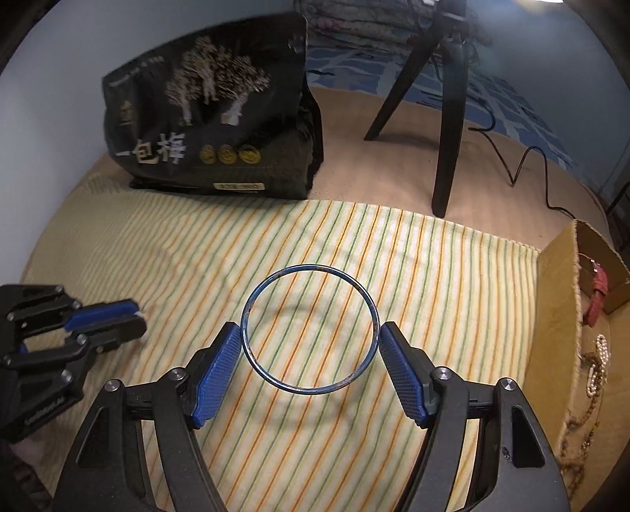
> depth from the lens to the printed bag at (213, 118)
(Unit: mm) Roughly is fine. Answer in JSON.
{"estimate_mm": 149}
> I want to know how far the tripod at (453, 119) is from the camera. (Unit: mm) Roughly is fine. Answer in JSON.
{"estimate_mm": 141}
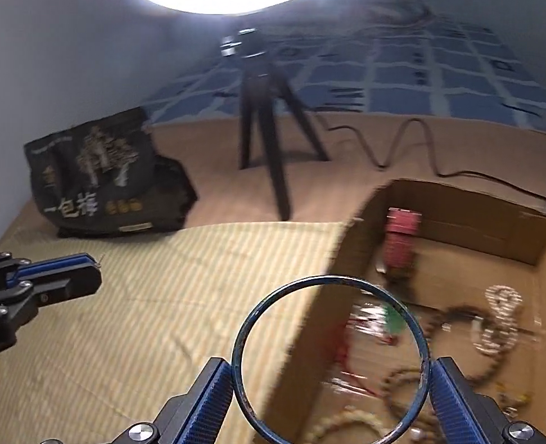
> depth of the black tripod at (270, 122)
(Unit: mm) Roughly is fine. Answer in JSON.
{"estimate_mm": 345}
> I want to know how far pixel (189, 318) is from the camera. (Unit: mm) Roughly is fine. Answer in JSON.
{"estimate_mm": 298}
